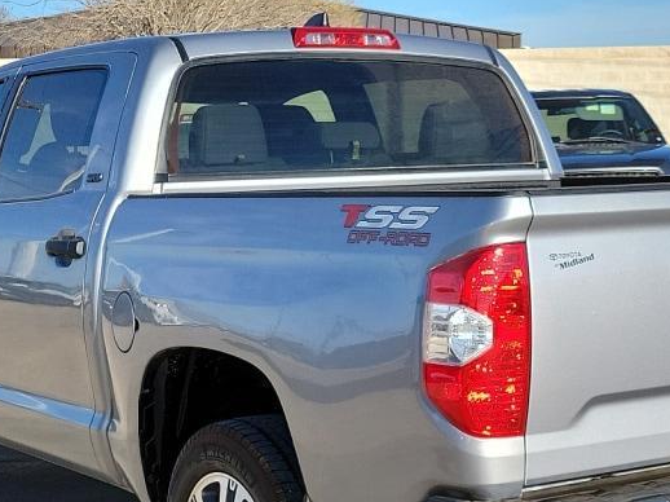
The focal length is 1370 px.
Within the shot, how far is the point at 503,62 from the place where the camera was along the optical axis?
5449 mm

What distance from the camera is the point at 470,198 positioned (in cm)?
306

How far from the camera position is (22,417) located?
4966 mm

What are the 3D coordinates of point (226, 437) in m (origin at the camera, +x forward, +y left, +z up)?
(3.77, 0.30, -0.51)

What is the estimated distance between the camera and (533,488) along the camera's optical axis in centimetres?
308

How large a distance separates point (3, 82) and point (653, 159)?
23.8 ft

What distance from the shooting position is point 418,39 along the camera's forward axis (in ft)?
17.6

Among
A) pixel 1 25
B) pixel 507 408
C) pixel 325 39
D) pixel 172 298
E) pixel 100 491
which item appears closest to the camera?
pixel 507 408

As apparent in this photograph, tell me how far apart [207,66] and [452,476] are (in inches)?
82.9

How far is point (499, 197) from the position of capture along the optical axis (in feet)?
9.85

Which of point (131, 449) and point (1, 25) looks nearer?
point (131, 449)

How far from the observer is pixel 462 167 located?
5025mm

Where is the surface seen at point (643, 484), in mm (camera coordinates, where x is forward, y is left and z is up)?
(3190, -731, -553)

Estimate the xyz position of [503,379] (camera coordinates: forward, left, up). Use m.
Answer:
(3.01, -0.37, -0.28)

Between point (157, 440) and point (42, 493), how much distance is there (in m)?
2.51

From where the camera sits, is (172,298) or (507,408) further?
(172,298)

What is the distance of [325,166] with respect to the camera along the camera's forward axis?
15.7 feet

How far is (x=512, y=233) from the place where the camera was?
9.82 ft

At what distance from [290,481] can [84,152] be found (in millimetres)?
1652

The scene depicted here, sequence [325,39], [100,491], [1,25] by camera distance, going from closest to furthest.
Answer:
[325,39] < [100,491] < [1,25]

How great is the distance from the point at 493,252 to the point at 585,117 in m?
10.6

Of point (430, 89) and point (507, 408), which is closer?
point (507, 408)

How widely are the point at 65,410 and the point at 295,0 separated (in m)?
22.2
